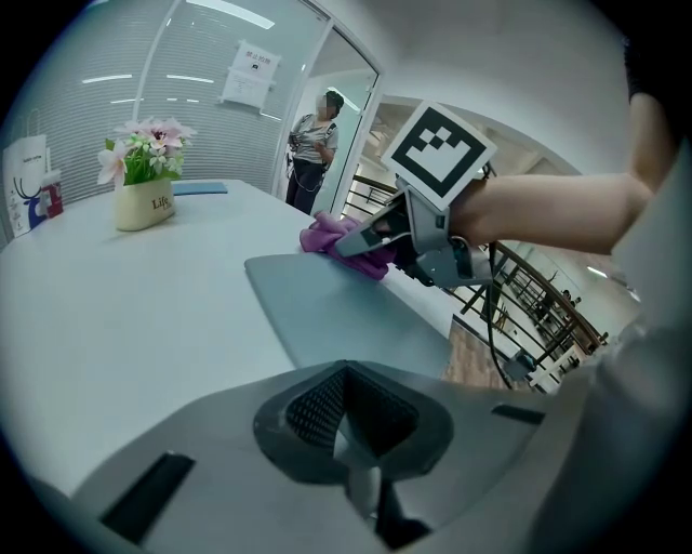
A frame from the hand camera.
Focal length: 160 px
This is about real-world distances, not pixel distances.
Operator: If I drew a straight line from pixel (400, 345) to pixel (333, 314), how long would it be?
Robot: 2.8 in
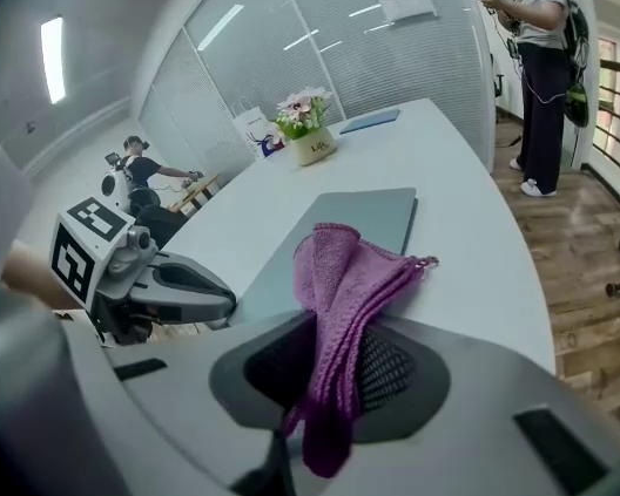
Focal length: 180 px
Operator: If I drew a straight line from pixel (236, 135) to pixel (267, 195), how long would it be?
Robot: 73.8 in
